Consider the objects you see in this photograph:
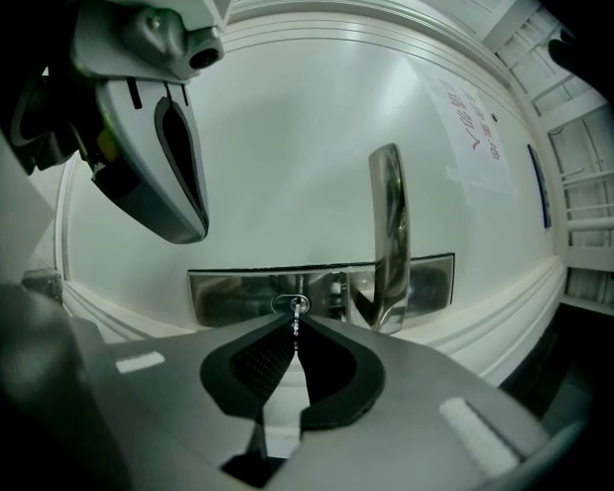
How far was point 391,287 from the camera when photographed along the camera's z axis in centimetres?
9.0

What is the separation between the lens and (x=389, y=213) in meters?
0.089

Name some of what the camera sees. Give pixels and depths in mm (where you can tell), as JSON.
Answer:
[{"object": "paper notice", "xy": [471, 129]}, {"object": "metal lock plate", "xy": [227, 295], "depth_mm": 148}, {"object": "small key", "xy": [297, 311]}, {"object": "lever handle", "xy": [388, 229], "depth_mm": 90}]

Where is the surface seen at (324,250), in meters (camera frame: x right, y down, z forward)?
(0.019, 0.005, 0.156)

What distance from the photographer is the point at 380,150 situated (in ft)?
0.281

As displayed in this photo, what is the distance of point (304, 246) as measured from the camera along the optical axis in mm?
156

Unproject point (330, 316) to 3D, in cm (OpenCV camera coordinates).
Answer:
(2.4, 7.2, 14.3)

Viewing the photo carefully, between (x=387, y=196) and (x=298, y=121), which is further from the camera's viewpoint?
(x=298, y=121)

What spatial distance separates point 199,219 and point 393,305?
0.472 feet

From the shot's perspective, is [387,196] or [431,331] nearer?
[387,196]

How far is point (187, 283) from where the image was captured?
6.12 inches

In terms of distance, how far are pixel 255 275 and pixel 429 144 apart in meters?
0.278

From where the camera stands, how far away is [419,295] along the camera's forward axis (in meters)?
0.148

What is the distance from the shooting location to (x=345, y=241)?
0.156 m

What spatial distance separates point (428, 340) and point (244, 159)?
30.5 centimetres

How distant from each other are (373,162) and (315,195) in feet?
0.234

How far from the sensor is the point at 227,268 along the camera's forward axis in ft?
0.518

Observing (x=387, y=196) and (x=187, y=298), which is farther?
(x=187, y=298)
